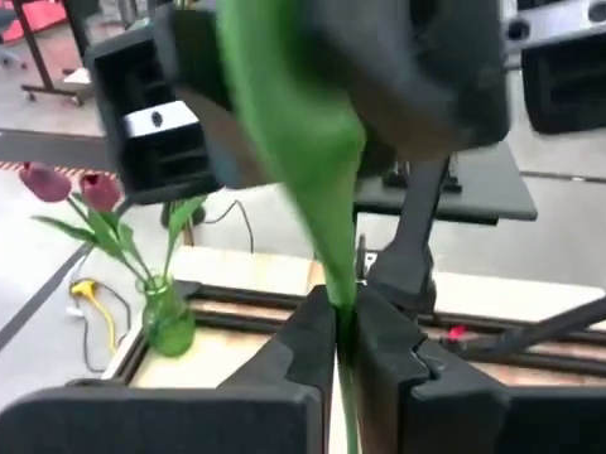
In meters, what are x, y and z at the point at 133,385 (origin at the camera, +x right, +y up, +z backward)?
(-0.237, -0.221, -0.563)

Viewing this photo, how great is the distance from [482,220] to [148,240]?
1.824m

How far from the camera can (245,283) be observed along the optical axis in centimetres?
70.9

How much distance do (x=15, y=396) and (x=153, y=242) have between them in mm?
923

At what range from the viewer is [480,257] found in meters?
2.048

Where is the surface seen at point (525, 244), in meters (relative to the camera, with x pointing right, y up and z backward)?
(1.165, -0.090, -2.133)

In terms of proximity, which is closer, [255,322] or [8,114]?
[255,322]

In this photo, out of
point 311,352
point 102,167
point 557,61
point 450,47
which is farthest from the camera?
point 102,167

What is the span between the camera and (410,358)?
6.6 cm

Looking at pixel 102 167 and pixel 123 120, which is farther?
pixel 102 167

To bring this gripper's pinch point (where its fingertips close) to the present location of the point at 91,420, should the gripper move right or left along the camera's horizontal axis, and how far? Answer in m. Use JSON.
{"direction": "left", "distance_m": 0.028}

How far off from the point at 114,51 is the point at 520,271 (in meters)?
2.145

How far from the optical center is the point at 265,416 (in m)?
0.035

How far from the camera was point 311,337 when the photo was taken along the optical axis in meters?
0.074

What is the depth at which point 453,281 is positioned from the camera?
2.330 feet

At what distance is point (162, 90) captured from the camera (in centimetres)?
16.0

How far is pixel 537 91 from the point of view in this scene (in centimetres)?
12.6

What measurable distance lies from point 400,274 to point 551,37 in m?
0.406

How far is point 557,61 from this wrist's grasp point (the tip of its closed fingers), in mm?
98

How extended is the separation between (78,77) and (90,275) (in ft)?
9.407

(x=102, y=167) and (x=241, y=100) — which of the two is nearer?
(x=241, y=100)

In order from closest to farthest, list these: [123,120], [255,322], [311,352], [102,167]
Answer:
[311,352] < [123,120] < [255,322] < [102,167]

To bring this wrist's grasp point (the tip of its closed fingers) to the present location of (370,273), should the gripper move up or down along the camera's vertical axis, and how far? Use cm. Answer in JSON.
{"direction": "down", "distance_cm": 3.9}

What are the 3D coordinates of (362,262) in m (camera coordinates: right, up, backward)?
(0.100, -0.060, -0.685)

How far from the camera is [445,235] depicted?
2.198m

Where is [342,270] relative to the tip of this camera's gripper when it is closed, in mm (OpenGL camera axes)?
(0, 10, 17)

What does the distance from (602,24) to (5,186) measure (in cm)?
324.2
